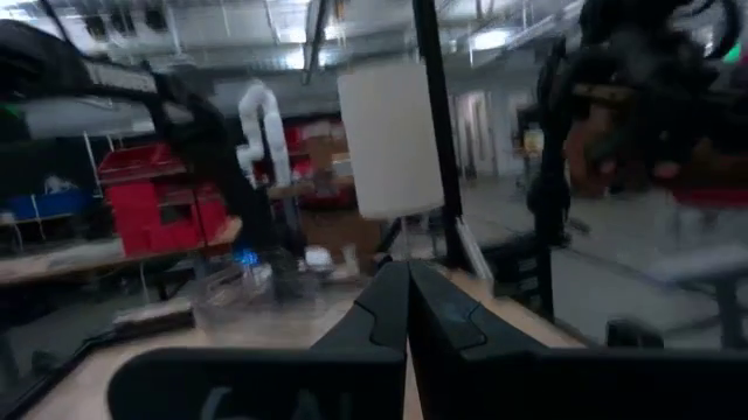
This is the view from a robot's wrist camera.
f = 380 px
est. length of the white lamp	9.7 inches
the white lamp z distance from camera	23.5 inches
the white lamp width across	5.8 inches
